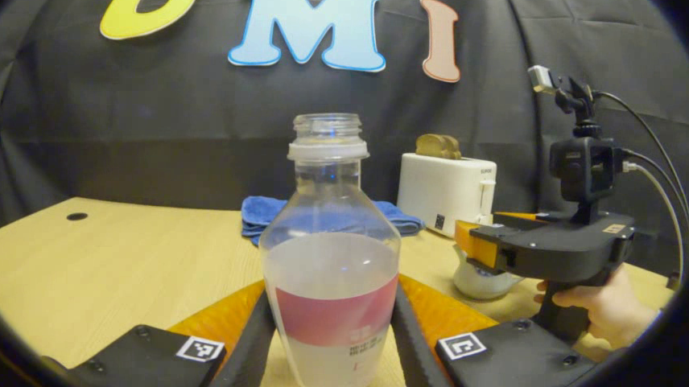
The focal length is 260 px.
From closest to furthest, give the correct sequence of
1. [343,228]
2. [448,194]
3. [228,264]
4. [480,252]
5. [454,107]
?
[343,228]
[480,252]
[228,264]
[448,194]
[454,107]

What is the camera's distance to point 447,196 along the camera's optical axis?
1.372ft

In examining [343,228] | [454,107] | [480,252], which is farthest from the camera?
[454,107]

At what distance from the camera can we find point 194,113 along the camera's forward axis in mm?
429

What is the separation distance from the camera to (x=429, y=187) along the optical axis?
1.497 ft

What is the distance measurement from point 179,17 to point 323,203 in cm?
62.9

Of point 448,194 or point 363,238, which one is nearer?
point 363,238

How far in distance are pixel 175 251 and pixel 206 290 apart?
4.68 inches

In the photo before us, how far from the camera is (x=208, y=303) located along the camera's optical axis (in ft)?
0.731

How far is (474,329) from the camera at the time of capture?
0.085 metres

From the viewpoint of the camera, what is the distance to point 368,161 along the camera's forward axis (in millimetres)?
523

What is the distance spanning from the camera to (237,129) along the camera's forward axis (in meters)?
0.455

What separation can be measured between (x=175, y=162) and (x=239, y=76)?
249mm

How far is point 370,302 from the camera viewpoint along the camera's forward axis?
0.098 meters

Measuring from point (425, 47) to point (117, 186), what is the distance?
32.71 inches

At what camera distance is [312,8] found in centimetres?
40.5

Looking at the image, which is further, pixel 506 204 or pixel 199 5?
pixel 506 204

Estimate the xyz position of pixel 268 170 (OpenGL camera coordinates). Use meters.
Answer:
(-0.152, 0.049, -0.491)

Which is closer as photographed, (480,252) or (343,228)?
(343,228)

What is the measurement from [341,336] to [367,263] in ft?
0.148

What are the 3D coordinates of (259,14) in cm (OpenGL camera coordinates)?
(-17.5, 42.8, -38.9)

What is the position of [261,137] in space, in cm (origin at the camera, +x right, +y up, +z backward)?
(-16.2, 12.2, -46.9)

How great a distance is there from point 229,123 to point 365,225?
45.3 centimetres
